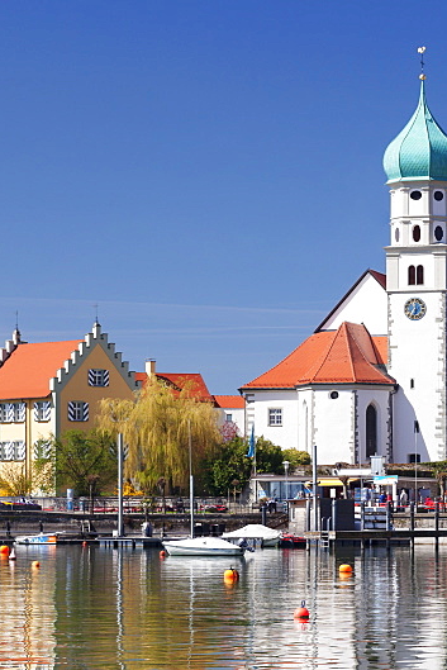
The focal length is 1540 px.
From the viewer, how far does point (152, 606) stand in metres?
46.3

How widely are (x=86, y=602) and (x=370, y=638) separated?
657 inches

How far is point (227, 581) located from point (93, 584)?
5.76 metres

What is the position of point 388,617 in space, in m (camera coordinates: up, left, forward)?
(-7.49, -4.36, 40.26)

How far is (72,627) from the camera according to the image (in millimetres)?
36973

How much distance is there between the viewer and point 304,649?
31.0 meters

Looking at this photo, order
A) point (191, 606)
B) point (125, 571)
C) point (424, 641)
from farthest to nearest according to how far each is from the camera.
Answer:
point (125, 571)
point (191, 606)
point (424, 641)

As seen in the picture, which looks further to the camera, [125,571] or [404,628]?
[125,571]

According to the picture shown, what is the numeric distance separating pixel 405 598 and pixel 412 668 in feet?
75.6

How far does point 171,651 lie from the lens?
30.6 m

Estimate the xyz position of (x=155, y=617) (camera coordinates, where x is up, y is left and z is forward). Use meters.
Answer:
(-7.60, 1.85, 41.08)

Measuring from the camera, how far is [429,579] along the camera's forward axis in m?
62.9

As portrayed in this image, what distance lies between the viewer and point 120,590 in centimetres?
5520

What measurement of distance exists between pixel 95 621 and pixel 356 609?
842 centimetres

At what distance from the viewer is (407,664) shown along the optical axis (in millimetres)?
27270

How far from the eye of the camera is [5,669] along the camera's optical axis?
26534mm

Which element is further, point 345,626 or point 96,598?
point 96,598

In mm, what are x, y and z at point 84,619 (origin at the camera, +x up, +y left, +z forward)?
(-7429, 3638, 39863)

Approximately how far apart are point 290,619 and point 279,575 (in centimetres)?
2750

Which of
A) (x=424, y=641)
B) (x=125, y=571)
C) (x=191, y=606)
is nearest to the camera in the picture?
(x=424, y=641)

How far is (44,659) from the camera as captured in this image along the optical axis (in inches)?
1125

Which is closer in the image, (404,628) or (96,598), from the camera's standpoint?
(404,628)

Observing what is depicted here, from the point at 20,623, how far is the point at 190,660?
34.7ft
